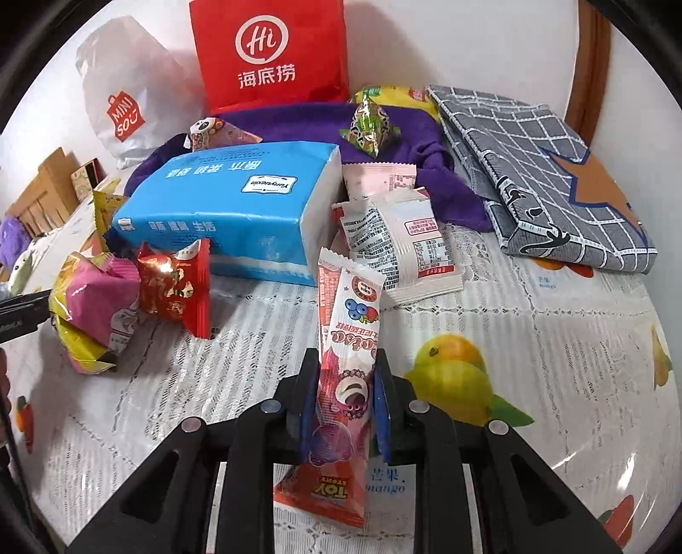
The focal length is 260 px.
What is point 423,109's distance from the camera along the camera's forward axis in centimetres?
30.2

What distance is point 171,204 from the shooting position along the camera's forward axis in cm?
12.2

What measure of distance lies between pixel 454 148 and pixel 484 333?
236mm

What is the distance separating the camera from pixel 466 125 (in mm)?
203

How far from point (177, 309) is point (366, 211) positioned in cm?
12.6

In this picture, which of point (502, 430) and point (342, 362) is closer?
point (502, 430)

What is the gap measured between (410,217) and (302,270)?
0.226 feet

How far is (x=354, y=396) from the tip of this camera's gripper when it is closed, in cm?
3.5

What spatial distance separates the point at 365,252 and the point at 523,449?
0.12 metres

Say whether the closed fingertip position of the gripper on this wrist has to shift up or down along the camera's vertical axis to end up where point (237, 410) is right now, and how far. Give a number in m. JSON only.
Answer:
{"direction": "down", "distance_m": 0.022}

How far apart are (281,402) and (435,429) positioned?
4.8cm

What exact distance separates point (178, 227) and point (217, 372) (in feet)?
0.27

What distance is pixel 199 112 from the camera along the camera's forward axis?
324 millimetres

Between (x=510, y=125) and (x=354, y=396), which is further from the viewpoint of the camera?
(x=510, y=125)

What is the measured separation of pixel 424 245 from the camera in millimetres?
139

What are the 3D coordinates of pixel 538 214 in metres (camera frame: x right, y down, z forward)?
(0.136, -0.053, 0.144)

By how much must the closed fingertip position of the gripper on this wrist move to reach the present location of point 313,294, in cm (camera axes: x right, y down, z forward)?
(-2.0, -3.4, 2.2)

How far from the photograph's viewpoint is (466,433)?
0.07 metres

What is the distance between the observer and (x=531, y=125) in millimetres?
261

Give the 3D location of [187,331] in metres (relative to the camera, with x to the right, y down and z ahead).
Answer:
(-0.096, 0.025, 0.136)

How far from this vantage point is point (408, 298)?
14.8 cm

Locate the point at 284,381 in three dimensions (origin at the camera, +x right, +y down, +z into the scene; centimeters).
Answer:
(-2.3, 3.4, 9.0)

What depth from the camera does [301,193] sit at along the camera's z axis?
0.386 ft

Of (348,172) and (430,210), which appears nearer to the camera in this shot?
(430,210)

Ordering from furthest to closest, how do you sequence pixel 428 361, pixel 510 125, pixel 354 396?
pixel 510 125 → pixel 428 361 → pixel 354 396

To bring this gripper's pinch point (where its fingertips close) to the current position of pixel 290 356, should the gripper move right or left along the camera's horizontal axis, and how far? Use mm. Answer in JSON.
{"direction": "left", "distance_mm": 30}

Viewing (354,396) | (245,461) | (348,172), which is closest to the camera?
(245,461)
